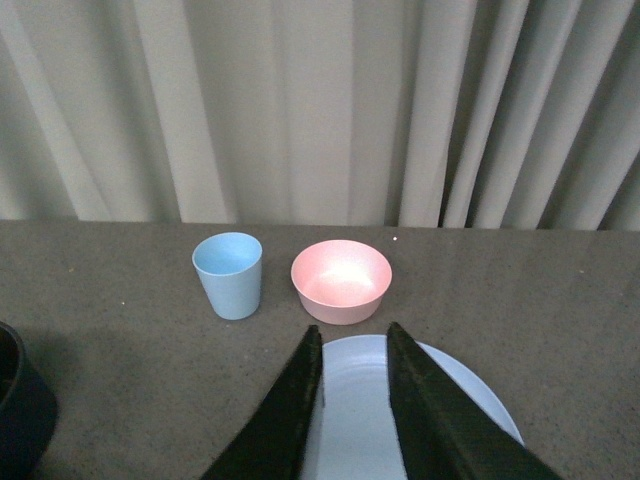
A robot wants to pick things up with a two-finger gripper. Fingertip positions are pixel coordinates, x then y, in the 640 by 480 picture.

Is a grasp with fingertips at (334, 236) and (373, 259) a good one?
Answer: No

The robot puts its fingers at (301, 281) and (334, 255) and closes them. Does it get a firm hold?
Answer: No

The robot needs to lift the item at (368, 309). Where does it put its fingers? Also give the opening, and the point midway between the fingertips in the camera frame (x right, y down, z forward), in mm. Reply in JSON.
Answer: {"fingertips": [[284, 285], [338, 287]], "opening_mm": 67, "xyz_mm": [-11, 51, 489]}

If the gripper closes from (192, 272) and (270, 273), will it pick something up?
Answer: Yes

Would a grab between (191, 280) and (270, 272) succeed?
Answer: Yes

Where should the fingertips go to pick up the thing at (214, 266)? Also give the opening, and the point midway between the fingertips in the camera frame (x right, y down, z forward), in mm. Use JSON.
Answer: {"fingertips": [[190, 280], [269, 265]], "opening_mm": 90, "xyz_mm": [-102, 32, 455]}

